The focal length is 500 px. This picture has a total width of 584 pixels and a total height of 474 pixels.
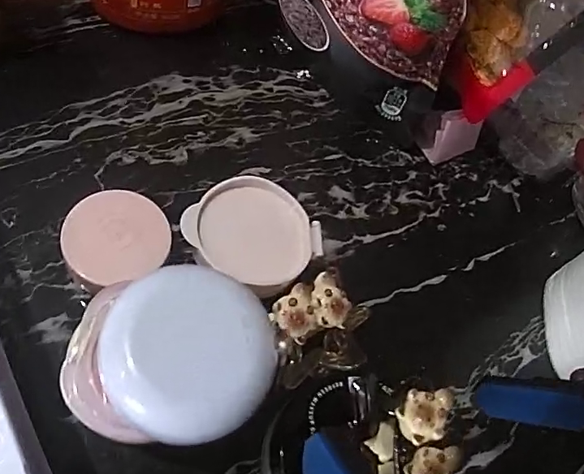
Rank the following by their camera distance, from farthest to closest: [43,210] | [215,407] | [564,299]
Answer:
[564,299], [43,210], [215,407]

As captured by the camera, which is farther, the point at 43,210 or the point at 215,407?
the point at 43,210

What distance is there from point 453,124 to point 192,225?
0.19 metres

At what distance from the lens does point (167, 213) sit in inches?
9.86

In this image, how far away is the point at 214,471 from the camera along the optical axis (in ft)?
0.65

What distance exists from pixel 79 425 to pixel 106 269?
70 millimetres

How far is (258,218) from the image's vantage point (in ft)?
0.80

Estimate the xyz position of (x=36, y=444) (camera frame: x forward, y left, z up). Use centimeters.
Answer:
(16.5, 9.7, -8.2)

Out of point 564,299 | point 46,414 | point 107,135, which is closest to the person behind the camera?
point 46,414

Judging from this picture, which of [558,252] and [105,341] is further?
[558,252]

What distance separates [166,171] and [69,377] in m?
0.14

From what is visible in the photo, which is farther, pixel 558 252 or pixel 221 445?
pixel 558 252

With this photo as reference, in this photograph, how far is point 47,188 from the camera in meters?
0.24

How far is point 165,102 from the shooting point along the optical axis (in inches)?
11.32

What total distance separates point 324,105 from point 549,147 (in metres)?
0.17

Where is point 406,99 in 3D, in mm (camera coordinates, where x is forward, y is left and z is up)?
(304, -76, 86)

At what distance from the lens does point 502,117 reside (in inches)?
13.24

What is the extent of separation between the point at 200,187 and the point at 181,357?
0.15 meters

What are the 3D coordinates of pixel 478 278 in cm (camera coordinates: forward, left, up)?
(29.6, -11.7, -2.2)

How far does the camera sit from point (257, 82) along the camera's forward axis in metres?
0.32

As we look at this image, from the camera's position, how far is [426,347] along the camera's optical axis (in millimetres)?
261

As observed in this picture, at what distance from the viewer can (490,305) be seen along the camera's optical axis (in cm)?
29.0
